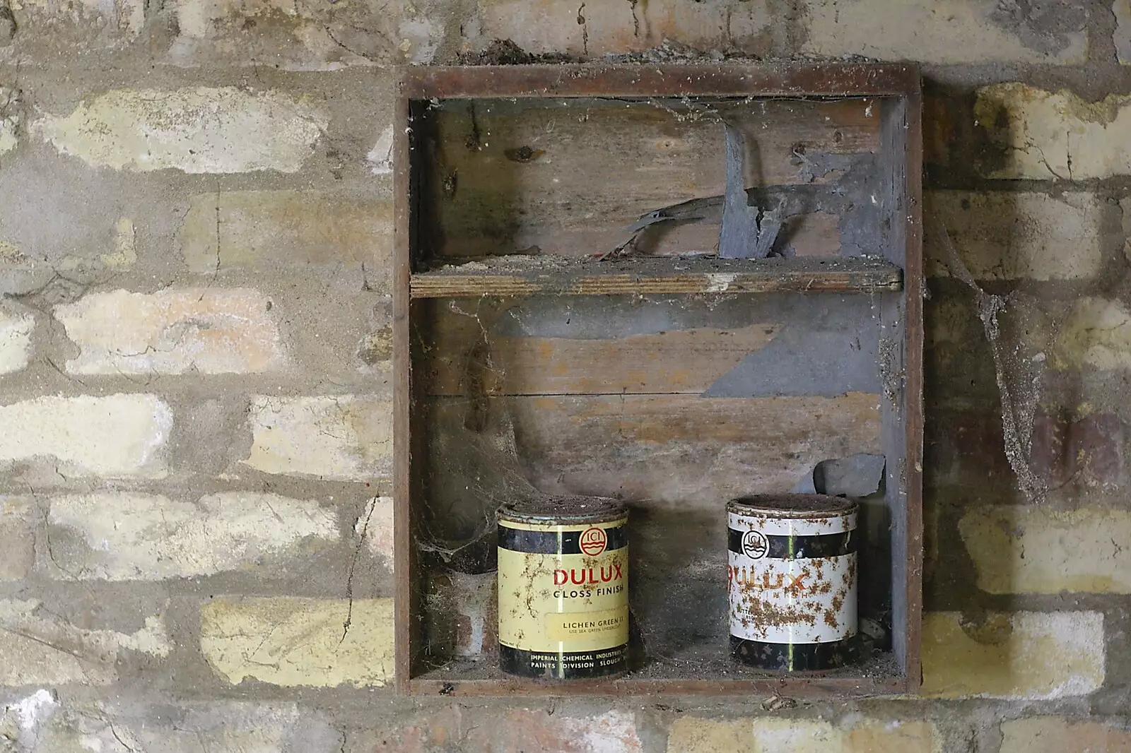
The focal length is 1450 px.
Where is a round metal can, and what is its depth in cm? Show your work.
Position in the image: (563, 587)
Edge pixels: (563, 499), (563, 677)
Size in pixels = 677 - 499 = 178 px
Physical size ≈ 12.0 cm
Distance from the camera = focal length · physical size / size in pixels = 1450 · 12.0 / 178 = 97.8 cm
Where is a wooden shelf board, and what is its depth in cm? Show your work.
Position in the image: (654, 275)
Edge pixels: (410, 282), (902, 275)
Size in pixels = √((902 - 410)² + (282 - 275)²) = 492 px
Physical size ≈ 33.1 cm
Distance from the camera = focal length · physical size / size in pixels = 1450 · 33.1 / 492 = 97.6 cm
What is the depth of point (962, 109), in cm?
104.8
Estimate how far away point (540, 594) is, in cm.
96.9
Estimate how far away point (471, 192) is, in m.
1.049
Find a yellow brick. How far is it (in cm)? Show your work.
Position in the image: (188, 131)
Edge pixels: (32, 129), (324, 129)
Size in pixels = 324 - 32 = 292 px
Physical size ≈ 21.3 cm
Distance from the camera = focal length · physical size / size in pixels = 1450 · 21.3 / 292 = 105.8 cm
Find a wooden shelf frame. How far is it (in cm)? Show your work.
Position in the image: (524, 285)
Edge pixels: (669, 68), (682, 692)
Size in pixels = √((682 - 669)² + (692 - 68)²) = 624 px
Physical size ≈ 41.9 cm
Distance from the camera = focal length · physical size / size in pixels = 1450 · 41.9 / 624 = 97.4 cm
